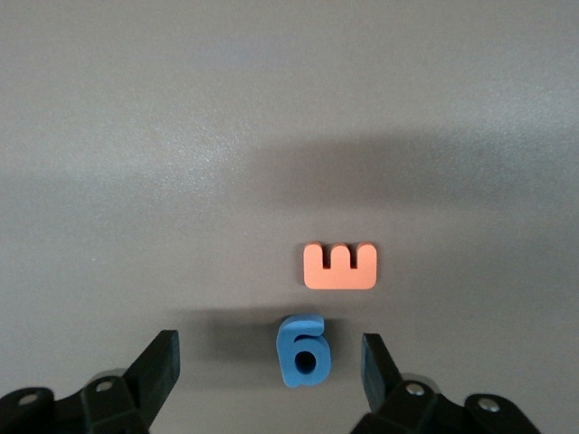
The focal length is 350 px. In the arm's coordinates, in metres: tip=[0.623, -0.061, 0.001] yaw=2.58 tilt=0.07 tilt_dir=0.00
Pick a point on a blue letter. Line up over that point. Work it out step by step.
Blue letter: at (302, 350)
Going straight down, the gripper lands at: (271, 347)
Offset right in the picture ≈ 0.016 m
Offset up in the picture ≈ 0.003 m
Picture right, in the arm's axes = (cos(yaw), sin(yaw)) = (cos(2.58), sin(2.58)) = (-0.846, 0.533)
Picture up, in the arm's axes = (-sin(yaw), cos(yaw)) = (-0.533, -0.846)
Move = offset right · picture right + offset up · picture up = 0.016 · (-0.846, 0.533) + 0.003 · (-0.533, -0.846) = (-0.015, 0.006) m
Target = tip + move = (0.623, -0.061) + (-0.015, 0.006) = (0.608, -0.055) m
Length of the move = √((-0.015)² + 0.006²) = 0.016 m
Lined up before moving (within 0.02 m)? 0.016 < 0.02, so yes
